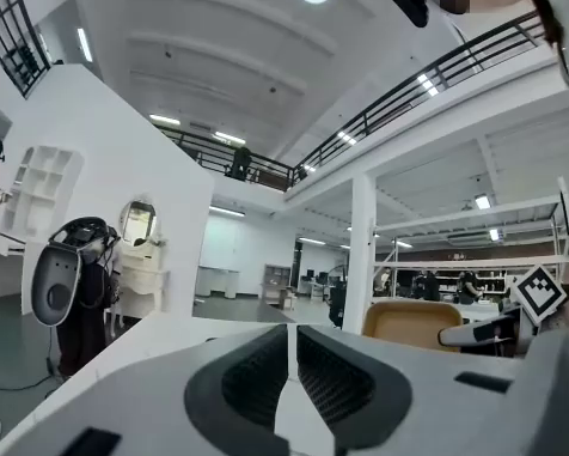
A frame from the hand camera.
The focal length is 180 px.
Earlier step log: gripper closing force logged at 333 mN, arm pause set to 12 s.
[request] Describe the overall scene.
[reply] A wide-angle view looks out over the dark jaws of a gripper into a large, mostly white indoor workspace with a high ceiling. A white vanity with a mirror and a wall shelf are on the left, while a tan chair-like object and a black-and-white square marker are on the right. Railings run along an upper level, and desks and shelving fill the background.
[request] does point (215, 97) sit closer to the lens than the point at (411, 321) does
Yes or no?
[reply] No
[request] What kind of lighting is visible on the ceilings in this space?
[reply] Bright white artificial lights
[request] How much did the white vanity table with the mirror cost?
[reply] Can't tell from the photo.
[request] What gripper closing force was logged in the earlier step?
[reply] 333 mN
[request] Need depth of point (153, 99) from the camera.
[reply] 4.92 meters
